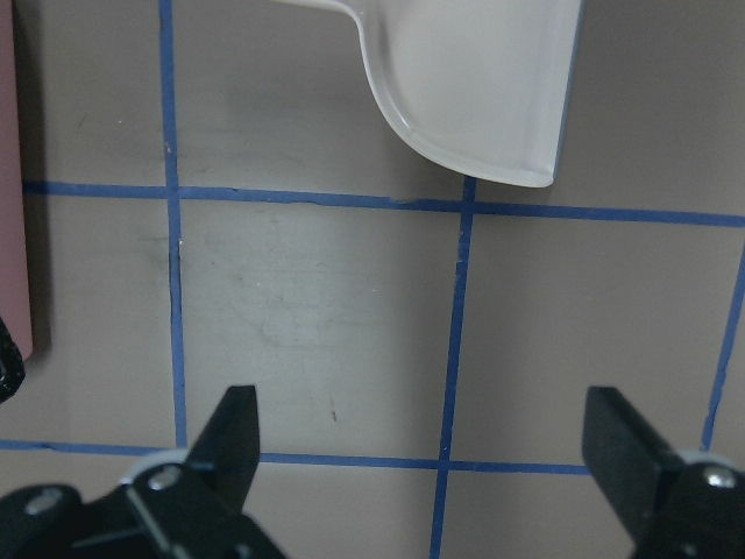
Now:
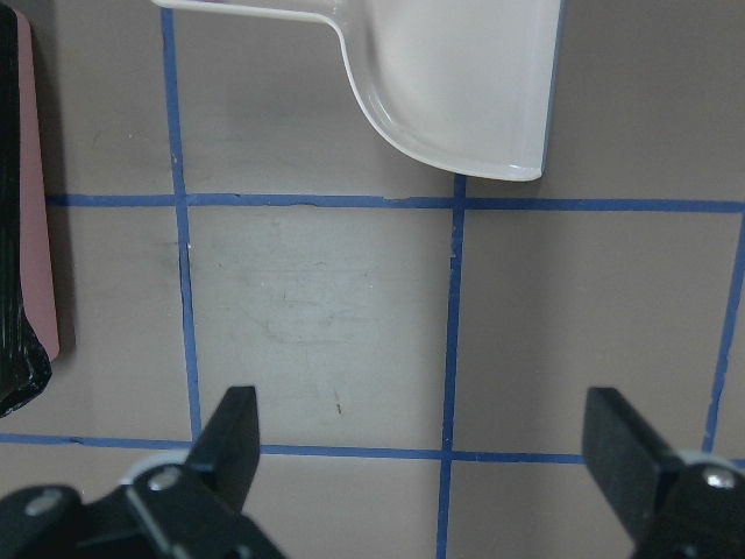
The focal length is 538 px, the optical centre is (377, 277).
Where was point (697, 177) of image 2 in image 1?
[705, 190]
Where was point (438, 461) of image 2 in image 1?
[434, 471]
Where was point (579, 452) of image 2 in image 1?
[578, 460]
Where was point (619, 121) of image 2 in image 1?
[632, 130]
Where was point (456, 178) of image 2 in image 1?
[466, 181]
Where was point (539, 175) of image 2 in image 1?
[551, 182]
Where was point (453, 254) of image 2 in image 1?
[459, 259]
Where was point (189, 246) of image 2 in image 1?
[180, 242]
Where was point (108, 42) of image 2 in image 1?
[99, 18]
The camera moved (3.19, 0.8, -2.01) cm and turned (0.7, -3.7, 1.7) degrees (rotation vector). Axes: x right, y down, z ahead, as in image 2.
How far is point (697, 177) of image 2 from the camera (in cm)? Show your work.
Match in image 1: (705, 190)
Lens distortion: small
With the camera's turn undone = (705, 190) rotated by (-0.7, 3.7, -1.7) degrees = (751, 183)
Shift in x = 751 − 697 = 54 px
Pixels from centre = 751 − 377 = 374 px
Depth = (focal length × move right − pixels from centre × move ahead) / shift = (538 × 3.19 − 374 × (-2.01)) / 54 = (1716.22 − (-751.74)) / 54 = 2467.96 / 54 = 45.7 cm
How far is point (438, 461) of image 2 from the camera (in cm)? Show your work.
Match in image 1: (434, 471)
Lens distortion: small
With the camera's turn undone = (434, 471) rotated by (-0.7, 3.7, -1.7) degrees = (476, 478)
Shift in x = 476 − 438 = 38 px
Pixels from centre = 476 − 377 = 99 px
Depth = (focal length × move right − pixels from centre × move ahead) / shift = (538 × 3.19 − 99 × (-2.01)) / 38 = (1716.22 − (-198.99)) / 38 = 1915.21 / 38 = 50.4 cm
